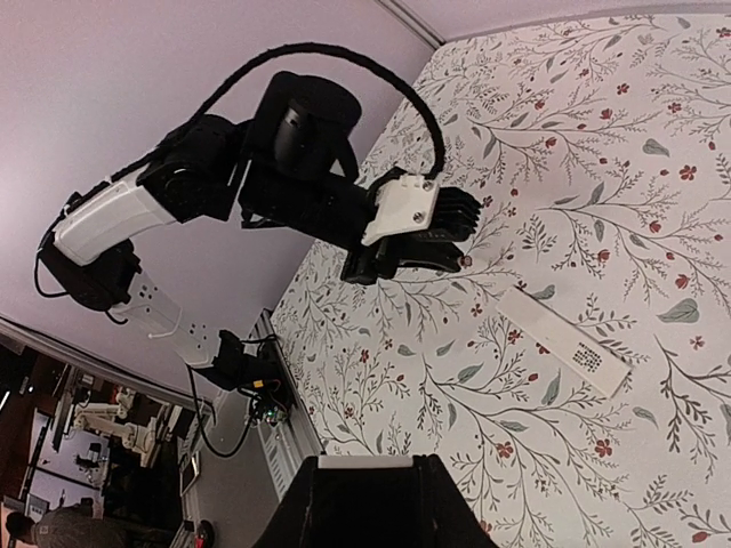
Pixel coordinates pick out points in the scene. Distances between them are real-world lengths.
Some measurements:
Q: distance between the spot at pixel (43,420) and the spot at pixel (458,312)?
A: Roughly 460.9 cm.
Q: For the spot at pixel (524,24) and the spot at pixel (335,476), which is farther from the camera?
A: The spot at pixel (524,24).
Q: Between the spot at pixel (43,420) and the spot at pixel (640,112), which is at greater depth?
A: The spot at pixel (43,420).
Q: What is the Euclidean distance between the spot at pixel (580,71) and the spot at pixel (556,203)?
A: Roughly 19.7 cm.
